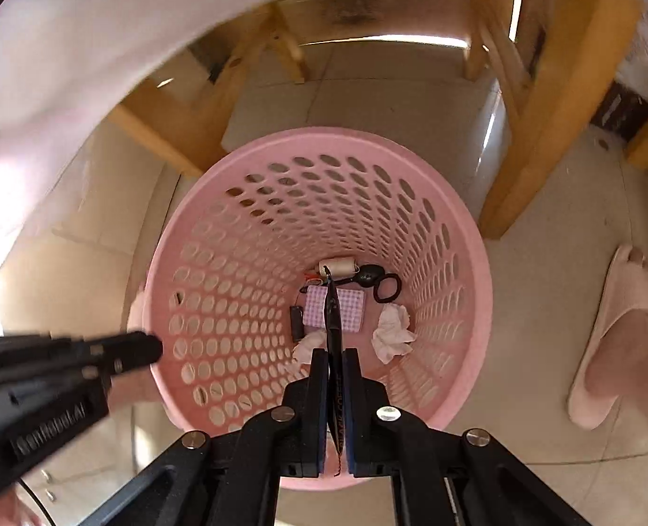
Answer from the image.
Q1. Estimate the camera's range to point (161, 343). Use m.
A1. About 0.147 m.

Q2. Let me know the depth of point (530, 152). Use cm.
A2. About 16.8 cm.

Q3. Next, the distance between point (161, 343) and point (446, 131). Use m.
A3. Looks like 0.464 m.

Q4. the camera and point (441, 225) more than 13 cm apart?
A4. Yes.

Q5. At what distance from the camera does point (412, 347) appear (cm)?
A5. Roughly 30.0 cm.

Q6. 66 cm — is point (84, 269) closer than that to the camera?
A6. Yes.

